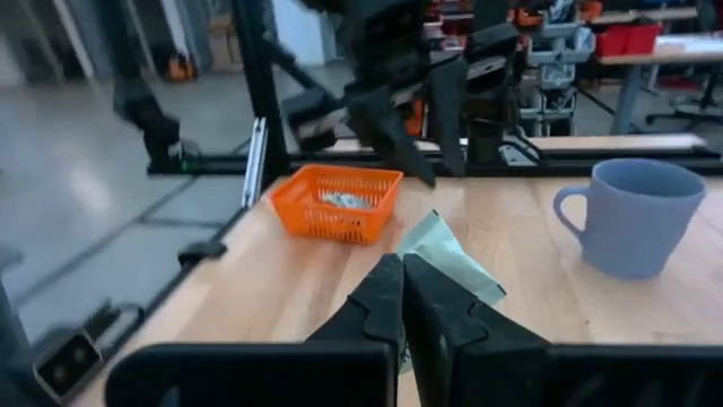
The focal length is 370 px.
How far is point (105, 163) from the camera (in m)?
3.28
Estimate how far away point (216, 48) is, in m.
5.41
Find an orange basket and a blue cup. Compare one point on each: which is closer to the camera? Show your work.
Orange basket: at (312, 218), depth ≈ 45.7 cm
Blue cup: at (661, 205), depth ≈ 31.0 cm
Depths: 31.0 < 45.7
Answer: blue cup
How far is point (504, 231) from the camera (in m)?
0.45
